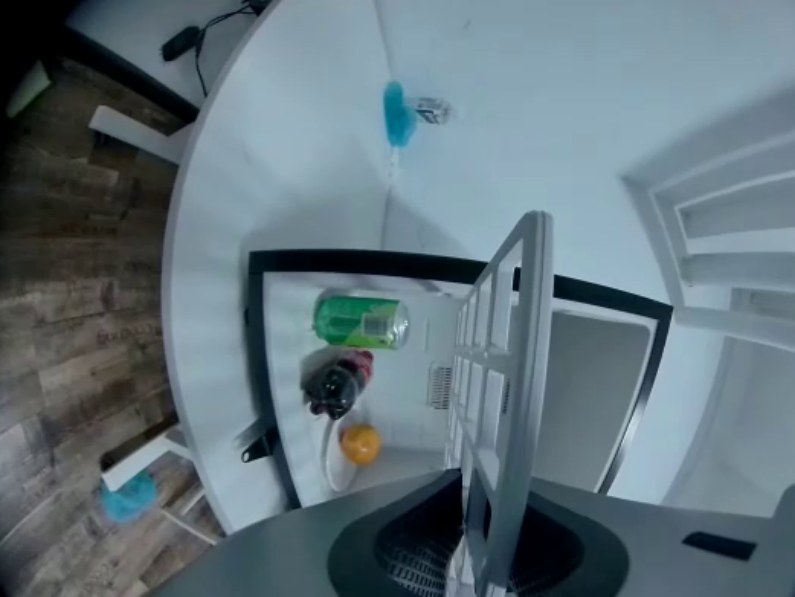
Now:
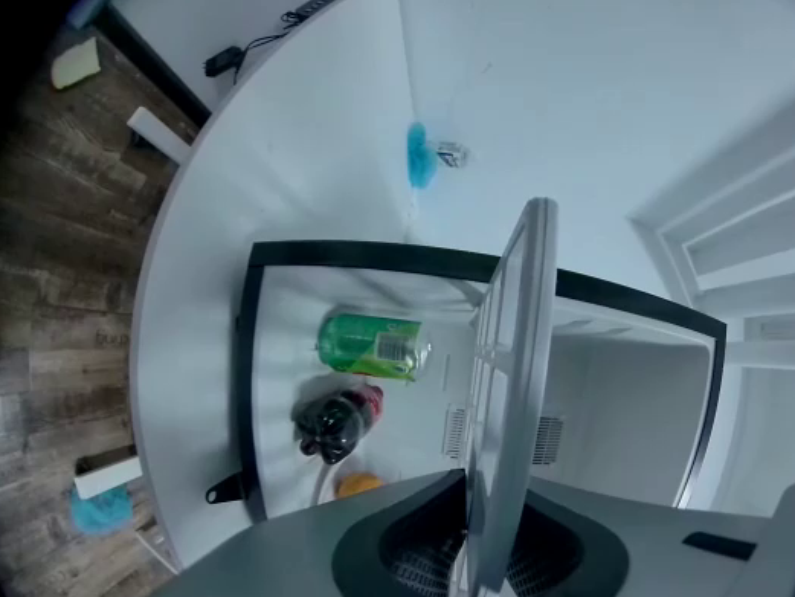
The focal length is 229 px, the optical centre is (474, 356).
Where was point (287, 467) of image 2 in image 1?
[301, 423]
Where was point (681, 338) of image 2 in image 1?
[622, 318]
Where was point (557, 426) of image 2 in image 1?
hidden
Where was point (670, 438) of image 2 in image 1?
[611, 400]
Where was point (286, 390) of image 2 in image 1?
[293, 366]
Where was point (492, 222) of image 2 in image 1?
[478, 176]
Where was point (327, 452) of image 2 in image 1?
[331, 411]
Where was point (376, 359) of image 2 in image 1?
[363, 335]
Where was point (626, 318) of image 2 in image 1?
[566, 303]
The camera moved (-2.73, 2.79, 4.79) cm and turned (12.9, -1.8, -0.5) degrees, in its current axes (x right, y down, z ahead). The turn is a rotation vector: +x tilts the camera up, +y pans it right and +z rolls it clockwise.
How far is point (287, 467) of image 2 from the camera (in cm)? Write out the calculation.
Same point in image 1: (301, 423)
Lens distortion: too large to triangulate
Depth ≈ 17.4 cm
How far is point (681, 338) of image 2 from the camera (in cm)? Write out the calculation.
Same point in image 1: (622, 318)
Lens distortion: too large to triangulate
Depth ≈ 17.1 cm
